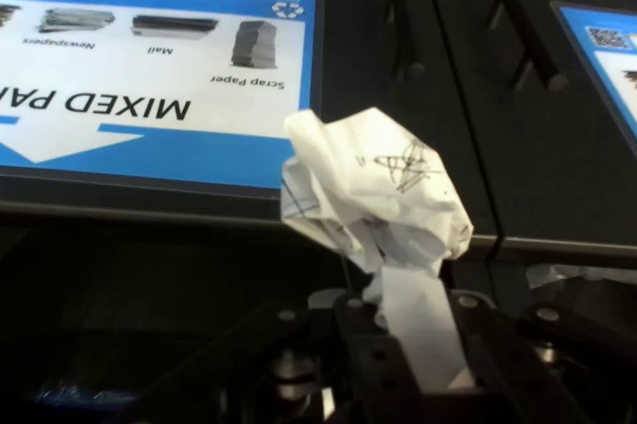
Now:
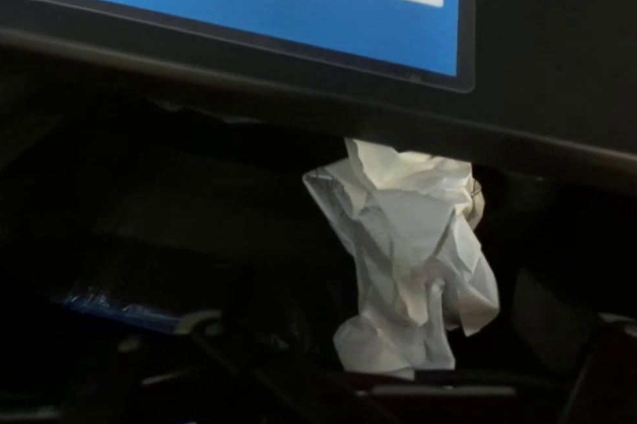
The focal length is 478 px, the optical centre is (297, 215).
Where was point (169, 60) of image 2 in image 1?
[98, 207]
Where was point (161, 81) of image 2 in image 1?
[94, 221]
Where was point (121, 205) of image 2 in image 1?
[84, 299]
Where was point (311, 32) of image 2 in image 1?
[201, 171]
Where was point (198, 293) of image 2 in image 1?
[164, 371]
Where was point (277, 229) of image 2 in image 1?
[231, 300]
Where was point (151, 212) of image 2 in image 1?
[113, 301]
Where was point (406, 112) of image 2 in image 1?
[272, 222]
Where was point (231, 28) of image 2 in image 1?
[142, 176]
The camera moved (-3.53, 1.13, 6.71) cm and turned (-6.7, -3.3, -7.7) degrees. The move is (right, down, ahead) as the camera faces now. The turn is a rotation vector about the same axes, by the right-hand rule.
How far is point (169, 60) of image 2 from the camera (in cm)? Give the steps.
Same point in image 1: (98, 207)
Lens distortion: small
With the camera's turn undone = (98, 207) rotated by (6.7, 3.3, 7.7) degrees = (134, 127)
Parallax in y = 127 - 60 = 67 px
Pixels from centre = 127 - 215 = -88 px
Depth = (focal length × move down - pixels from centre × move ahead) / parallax = (478 × 1.13 - (-88) × 6.71) / 67 = (540.14 - (-590.48)) / 67 = 1130.62 / 67 = 16.9 cm
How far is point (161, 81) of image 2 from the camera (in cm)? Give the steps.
Same point in image 1: (94, 221)
Lens distortion: small
With the camera's turn undone = (94, 221) rotated by (6.7, 3.3, 7.7) degrees = (129, 140)
Parallax in y = 140 - 81 = 59 px
Pixels from centre = 140 - 215 = -75 px
Depth = (focal length × move down - pixels from centre × move ahead) / parallax = (478 × 1.13 - (-75) × 6.71) / 59 = (540.14 - (-503.25)) / 59 = 1043.39 / 59 = 17.7 cm
